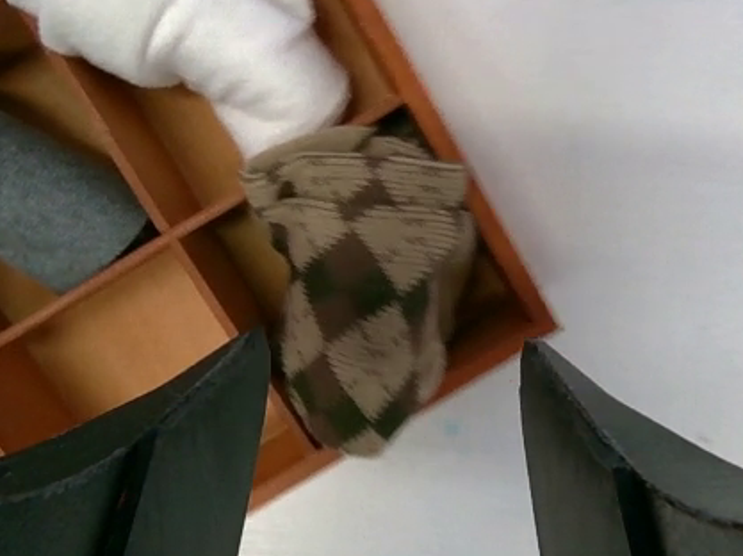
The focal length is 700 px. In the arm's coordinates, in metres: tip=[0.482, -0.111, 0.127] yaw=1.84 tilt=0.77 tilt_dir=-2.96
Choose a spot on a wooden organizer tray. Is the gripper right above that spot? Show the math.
Wooden organizer tray: at (29, 362)
Where the gripper would land: (387, 315)
Offset right in the image ≈ -0.129 m
Offset up in the image ≈ -0.029 m
Image right, in the arm's axes = (cos(yaw), sin(yaw)) = (cos(1.84), sin(1.84)) = (-0.266, 0.964)
Image up, in the arm's axes = (-sin(yaw), cos(yaw)) = (-0.964, -0.266)
Move = offset right × image right + offset up × image up = -0.129 × (-0.266, 0.964) + (-0.029) × (-0.964, -0.266) = (0.062, -0.117) m
Target = tip + move = (0.482, -0.111) + (0.062, -0.117) = (0.544, -0.228) m
Length of the move = √(0.062² + (-0.117)²) = 0.132 m
Lined up (within 0.02 m)? 0.132 ≥ 0.02, so no
